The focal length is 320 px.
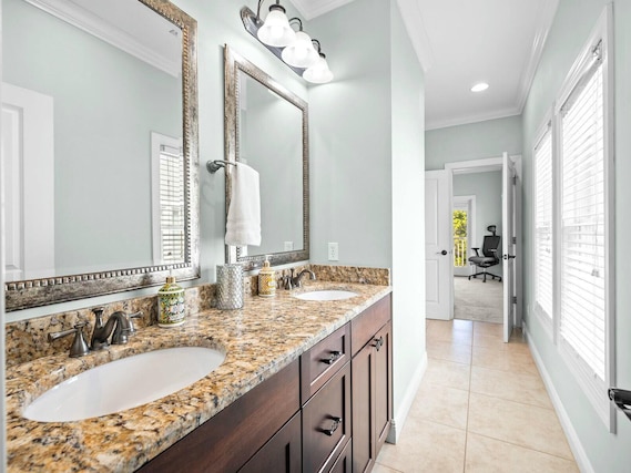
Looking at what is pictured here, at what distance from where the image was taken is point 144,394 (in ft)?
2.83

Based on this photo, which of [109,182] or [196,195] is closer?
[109,182]

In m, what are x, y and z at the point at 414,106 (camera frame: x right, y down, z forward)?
(0.78, -1.02, 2.51)

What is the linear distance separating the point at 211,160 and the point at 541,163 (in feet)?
9.03

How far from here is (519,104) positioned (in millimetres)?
3786

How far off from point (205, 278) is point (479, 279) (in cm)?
822

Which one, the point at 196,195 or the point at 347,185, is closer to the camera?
the point at 196,195

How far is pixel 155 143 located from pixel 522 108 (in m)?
4.17

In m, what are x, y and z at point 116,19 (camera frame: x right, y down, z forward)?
(-0.66, -0.72, 1.05)

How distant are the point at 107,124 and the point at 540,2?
9.27 feet

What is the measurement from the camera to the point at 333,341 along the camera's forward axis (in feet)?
3.85

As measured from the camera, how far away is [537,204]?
9.56 feet

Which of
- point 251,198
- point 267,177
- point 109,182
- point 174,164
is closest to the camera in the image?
point 109,182

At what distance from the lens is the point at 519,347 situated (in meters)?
3.27

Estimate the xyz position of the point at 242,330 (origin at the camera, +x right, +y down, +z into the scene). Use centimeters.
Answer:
(-24, 31, 104)

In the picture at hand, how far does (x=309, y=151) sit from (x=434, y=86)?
212cm

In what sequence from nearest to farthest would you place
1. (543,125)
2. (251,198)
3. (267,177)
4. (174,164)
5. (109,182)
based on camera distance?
(109,182) < (174,164) < (251,198) < (267,177) < (543,125)

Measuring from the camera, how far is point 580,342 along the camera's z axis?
1.67m

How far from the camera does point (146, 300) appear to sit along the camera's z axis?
1.08 meters

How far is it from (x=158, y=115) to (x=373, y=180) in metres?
1.21

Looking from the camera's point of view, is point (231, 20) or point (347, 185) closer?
point (231, 20)

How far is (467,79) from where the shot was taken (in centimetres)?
326

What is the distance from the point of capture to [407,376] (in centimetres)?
222
